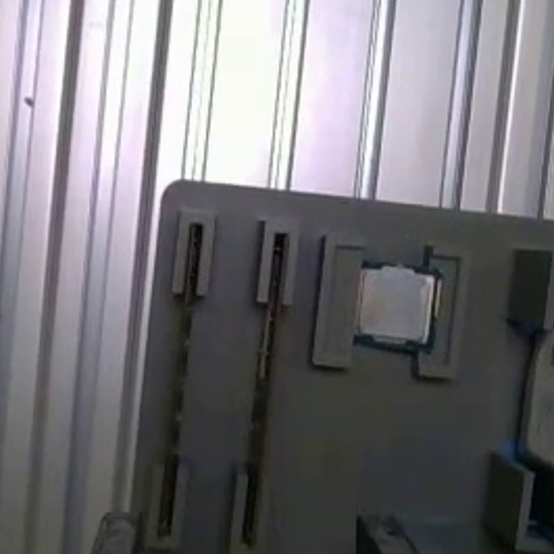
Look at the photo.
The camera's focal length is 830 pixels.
To reach the ram, which way would the small square silver processor chip need to slide across the image, right or left?
left
Is the small square silver processor chip too wide for gripper fingers that max out at 6cm? Write 1 for yes and 0 for no.
0
